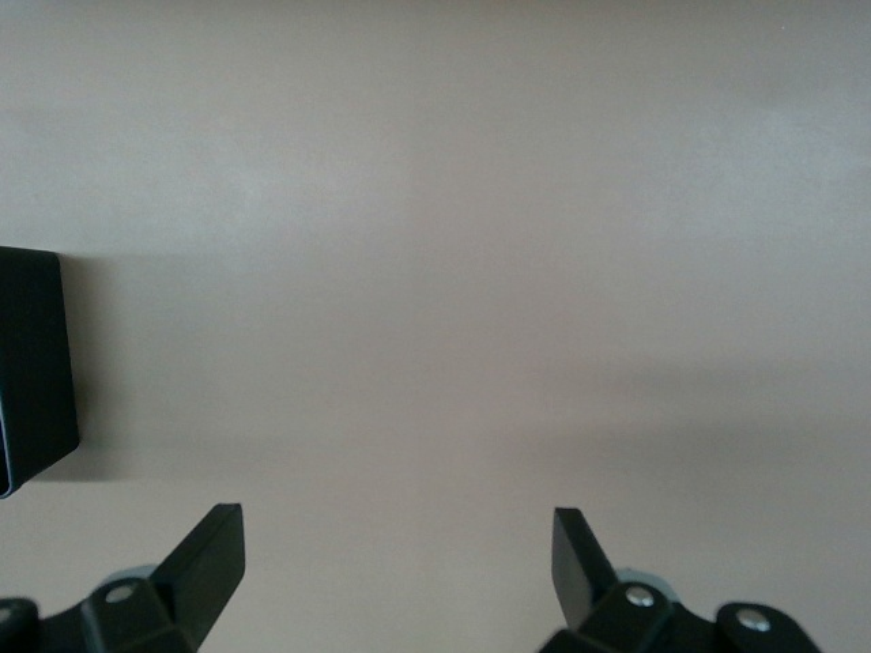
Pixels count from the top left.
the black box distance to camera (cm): 51.5
